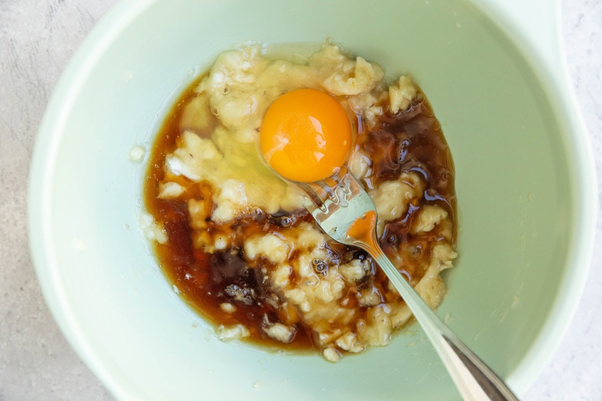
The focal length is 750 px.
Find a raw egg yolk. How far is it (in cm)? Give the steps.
Pixel: (305, 136)
Opposite edges: (305, 89), (306, 181)
Apparent size = sqrt((306 - 305)^2 + (181 - 89)^2) = 92 px
Physical size ≈ 4.1 cm
Depth = focal length * physical size / apparent size = 750 * 4.1 / 92 = 33.4 cm
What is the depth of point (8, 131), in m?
0.345
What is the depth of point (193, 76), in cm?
34.4
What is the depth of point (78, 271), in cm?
29.7
